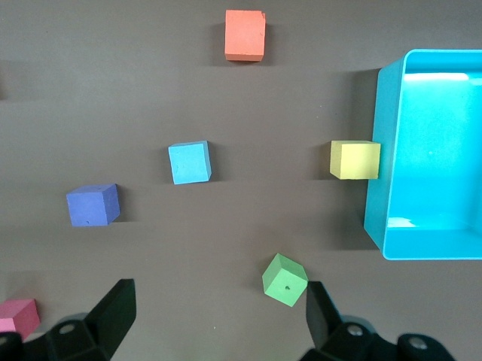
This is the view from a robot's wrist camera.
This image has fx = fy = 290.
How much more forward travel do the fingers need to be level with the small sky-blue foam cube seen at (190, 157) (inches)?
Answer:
About 12.6 inches.
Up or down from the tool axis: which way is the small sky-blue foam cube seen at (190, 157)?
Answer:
The gripper should go up.
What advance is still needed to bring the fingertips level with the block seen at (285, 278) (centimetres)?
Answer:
Estimated 34.2 centimetres.
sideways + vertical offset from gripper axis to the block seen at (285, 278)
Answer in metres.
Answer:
The gripper should go 0.090 metres right and 0.155 metres down.
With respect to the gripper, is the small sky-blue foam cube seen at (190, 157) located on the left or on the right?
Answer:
Left, judging by the image.
